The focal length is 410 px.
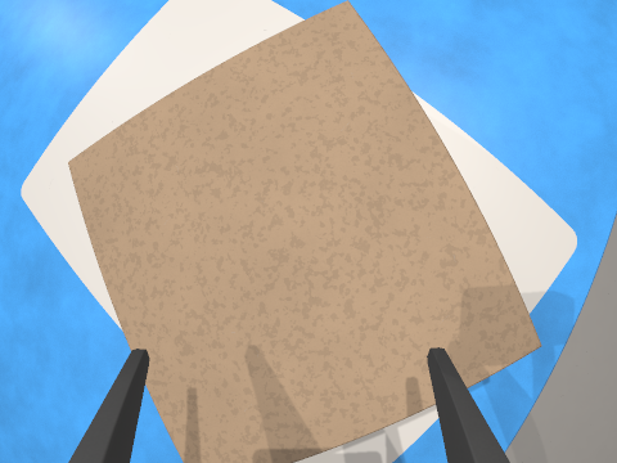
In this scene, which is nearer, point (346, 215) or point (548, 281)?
point (346, 215)

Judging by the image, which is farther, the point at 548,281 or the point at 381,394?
the point at 548,281

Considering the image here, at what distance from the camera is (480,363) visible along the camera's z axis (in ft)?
0.548

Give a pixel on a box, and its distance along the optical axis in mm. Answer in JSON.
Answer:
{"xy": [295, 250], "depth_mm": 185}

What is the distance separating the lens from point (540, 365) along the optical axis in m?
0.241

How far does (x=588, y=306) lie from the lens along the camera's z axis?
1.053m

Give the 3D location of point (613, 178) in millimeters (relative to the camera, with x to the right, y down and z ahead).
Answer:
(226, -39, 246)

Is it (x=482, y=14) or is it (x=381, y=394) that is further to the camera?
(x=482, y=14)

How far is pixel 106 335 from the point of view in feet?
0.950

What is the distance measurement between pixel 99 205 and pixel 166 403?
0.110m

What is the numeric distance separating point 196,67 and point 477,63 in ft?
0.710

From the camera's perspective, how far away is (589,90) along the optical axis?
25.5cm

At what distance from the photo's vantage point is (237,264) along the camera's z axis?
0.188 meters

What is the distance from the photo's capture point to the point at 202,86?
0.201 meters

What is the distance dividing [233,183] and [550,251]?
0.212 meters

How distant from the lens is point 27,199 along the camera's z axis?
0.316m

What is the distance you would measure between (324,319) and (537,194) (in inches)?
7.10

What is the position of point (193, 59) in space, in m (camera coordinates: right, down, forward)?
(-0.091, -0.138, 0.303)
